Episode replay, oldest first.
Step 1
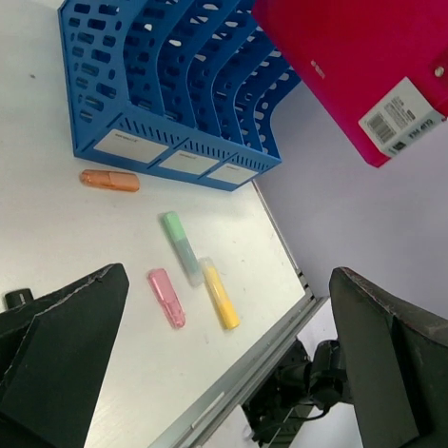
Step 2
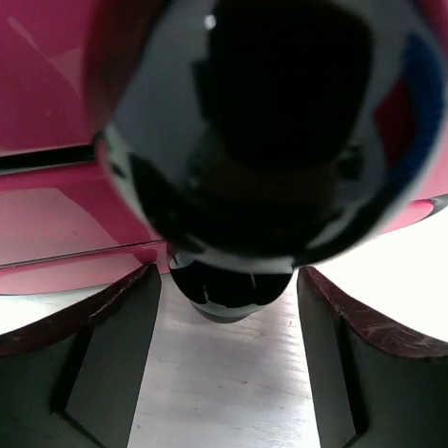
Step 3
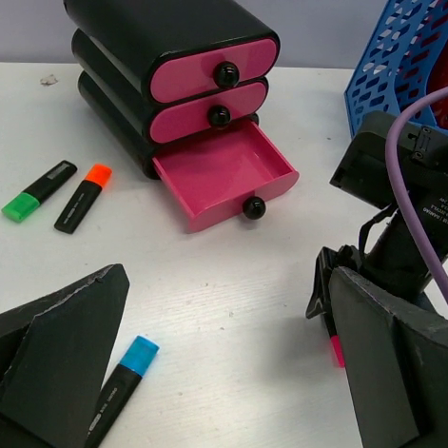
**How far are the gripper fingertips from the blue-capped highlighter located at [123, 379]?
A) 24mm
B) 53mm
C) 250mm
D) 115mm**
C

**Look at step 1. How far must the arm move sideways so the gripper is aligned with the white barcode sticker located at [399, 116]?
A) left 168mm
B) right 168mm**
B

